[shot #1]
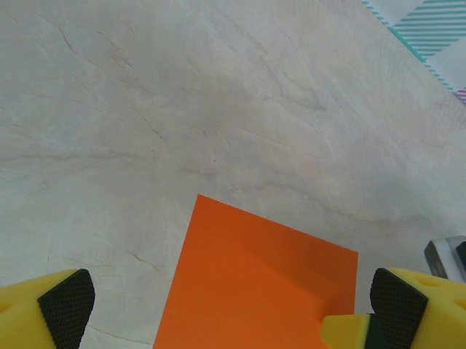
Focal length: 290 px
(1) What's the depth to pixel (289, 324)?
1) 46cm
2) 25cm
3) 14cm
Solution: 2
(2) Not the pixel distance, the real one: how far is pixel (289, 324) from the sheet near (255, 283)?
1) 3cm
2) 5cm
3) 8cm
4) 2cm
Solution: 2
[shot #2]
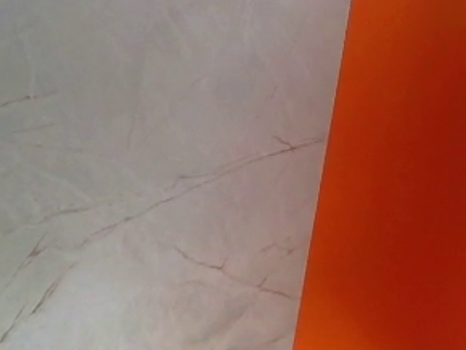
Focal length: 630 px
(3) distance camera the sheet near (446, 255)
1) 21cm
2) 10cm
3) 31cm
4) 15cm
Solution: 1
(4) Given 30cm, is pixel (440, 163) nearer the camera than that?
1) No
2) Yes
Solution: 2
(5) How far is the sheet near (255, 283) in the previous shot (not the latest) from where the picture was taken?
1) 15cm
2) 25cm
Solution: 2
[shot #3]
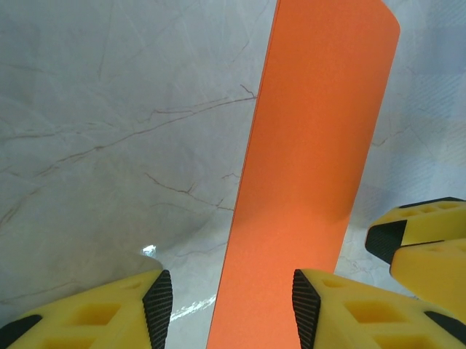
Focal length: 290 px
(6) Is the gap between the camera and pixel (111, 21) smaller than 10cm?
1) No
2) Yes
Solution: 2
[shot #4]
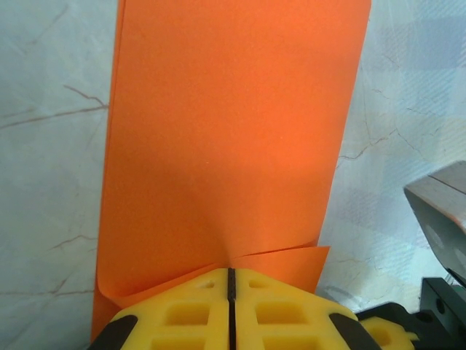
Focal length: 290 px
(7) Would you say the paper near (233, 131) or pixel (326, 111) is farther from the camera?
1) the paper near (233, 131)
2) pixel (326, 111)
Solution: 2
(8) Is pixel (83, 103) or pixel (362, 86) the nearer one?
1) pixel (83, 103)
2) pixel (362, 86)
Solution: 1
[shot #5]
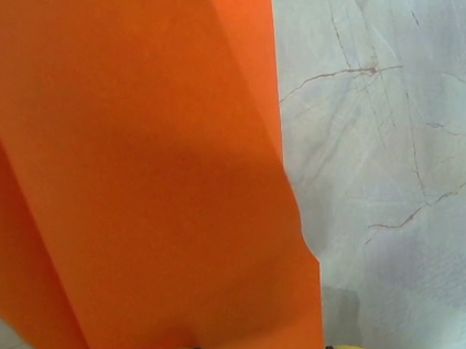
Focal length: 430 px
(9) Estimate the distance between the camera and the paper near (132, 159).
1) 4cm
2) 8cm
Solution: 2
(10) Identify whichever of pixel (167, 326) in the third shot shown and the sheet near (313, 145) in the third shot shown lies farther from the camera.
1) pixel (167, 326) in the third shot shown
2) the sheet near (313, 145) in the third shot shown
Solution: 2
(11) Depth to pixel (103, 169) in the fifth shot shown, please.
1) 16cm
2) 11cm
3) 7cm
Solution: 3
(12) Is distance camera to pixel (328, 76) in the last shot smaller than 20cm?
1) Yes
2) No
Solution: 1
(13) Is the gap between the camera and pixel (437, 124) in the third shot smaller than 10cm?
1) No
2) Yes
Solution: 1
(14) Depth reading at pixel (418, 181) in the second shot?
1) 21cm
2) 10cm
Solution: 1
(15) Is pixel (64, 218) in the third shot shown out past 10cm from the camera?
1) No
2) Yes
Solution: 1
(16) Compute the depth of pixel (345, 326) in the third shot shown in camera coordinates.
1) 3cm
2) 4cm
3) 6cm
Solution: 3
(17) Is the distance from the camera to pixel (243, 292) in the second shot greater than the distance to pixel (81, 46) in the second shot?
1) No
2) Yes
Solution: 2
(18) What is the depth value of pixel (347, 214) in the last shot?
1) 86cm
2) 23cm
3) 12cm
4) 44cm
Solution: 3
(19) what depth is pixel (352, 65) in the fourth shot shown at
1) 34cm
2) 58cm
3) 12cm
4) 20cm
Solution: 3
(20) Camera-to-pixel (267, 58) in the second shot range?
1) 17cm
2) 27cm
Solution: 1
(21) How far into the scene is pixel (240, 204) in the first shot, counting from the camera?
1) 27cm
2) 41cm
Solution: 1
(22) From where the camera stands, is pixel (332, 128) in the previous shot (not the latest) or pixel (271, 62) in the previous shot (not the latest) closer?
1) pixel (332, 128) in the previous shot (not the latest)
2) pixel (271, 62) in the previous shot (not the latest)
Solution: 2
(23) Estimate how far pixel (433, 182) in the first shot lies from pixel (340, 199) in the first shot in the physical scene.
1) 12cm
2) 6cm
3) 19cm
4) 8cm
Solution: 3
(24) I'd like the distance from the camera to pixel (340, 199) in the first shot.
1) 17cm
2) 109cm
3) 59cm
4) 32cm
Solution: 4
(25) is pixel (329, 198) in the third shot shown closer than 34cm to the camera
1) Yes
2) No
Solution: 1
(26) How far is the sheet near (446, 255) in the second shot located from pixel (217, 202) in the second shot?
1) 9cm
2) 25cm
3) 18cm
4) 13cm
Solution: 1
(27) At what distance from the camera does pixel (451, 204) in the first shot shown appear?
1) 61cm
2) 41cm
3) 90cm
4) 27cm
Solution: 2
